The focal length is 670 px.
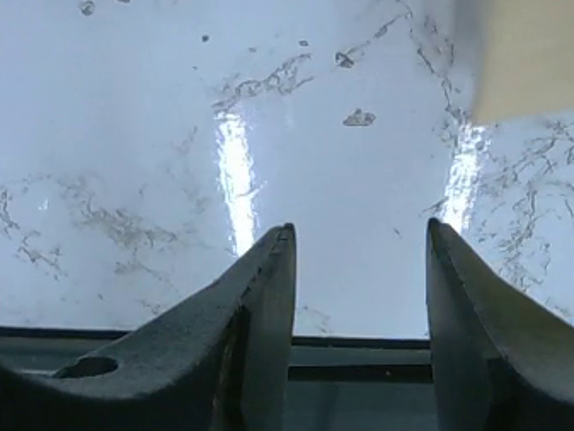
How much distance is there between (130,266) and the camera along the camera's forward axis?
30.2 centimetres

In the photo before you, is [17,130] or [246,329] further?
[17,130]

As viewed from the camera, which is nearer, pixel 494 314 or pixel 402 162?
pixel 494 314

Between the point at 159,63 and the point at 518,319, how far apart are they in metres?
0.161

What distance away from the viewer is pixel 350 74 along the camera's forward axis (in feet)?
0.712

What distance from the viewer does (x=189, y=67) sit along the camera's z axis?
0.722 ft

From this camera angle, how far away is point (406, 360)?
1.150ft

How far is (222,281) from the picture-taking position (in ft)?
0.368

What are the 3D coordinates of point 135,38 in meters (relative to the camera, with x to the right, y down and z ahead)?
(-0.048, -0.056, 0.214)

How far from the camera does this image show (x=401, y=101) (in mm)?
223

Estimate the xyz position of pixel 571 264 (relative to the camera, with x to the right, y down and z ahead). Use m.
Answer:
(0.124, 0.022, 0.282)

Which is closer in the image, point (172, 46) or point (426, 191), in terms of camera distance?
point (172, 46)

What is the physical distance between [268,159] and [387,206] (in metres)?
0.052

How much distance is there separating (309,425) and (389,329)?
100 millimetres

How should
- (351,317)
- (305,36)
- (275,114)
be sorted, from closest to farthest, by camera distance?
1. (305,36)
2. (275,114)
3. (351,317)

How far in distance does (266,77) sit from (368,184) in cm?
6.1

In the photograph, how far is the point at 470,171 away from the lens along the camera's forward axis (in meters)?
0.245

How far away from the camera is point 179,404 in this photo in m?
0.064

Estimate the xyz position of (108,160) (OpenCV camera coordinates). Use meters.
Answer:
(-0.065, -0.021, 0.255)

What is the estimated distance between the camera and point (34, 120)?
0.794 ft

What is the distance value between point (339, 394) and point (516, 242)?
14.6 cm

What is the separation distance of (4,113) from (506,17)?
17.3 cm

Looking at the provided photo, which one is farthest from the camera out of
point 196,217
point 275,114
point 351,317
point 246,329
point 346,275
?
point 351,317
